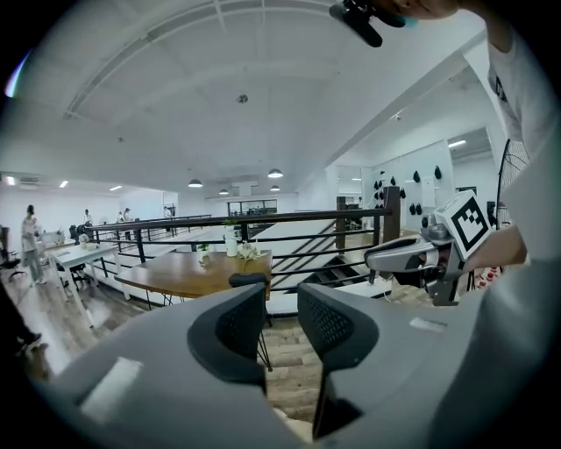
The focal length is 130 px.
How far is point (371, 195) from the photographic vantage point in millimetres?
3705

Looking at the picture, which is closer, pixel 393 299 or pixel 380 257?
pixel 380 257

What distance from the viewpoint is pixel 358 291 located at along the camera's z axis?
132.2cm

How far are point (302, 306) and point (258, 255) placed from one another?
0.84 meters

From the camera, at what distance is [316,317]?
0.08 metres

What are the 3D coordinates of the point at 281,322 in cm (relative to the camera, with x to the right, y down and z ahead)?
(0.0, 95.0, 109.2)

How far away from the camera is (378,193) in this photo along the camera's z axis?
347.1cm

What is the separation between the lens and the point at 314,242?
2.79 m

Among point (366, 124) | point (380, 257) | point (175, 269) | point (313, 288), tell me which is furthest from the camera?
point (366, 124)

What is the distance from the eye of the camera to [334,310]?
6.8cm

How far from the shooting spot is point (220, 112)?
2283 millimetres

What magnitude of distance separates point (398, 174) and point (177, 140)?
239.38 inches

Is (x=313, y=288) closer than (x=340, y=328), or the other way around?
(x=340, y=328)

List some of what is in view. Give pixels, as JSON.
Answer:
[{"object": "railing", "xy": [290, 213]}]

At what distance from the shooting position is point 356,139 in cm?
179.6

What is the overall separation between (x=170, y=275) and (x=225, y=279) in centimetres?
33.9

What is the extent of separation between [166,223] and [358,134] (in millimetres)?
2740

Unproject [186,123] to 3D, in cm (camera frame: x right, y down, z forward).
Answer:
(-232.3, -242.8, 235.0)
